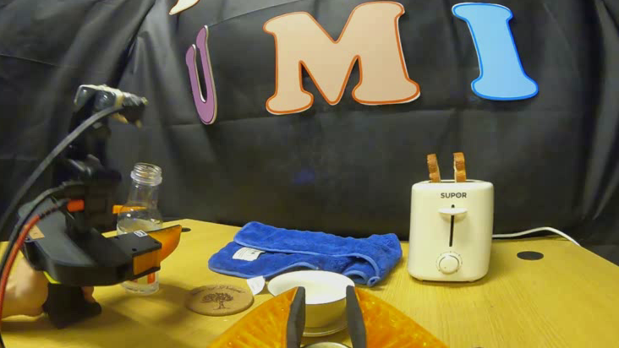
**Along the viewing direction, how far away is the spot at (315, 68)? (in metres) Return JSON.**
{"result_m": 0.612}

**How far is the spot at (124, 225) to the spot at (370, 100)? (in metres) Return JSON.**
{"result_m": 0.546}

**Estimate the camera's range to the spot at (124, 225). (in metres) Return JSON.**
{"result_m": 0.273}

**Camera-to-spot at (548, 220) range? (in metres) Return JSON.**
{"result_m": 0.428}

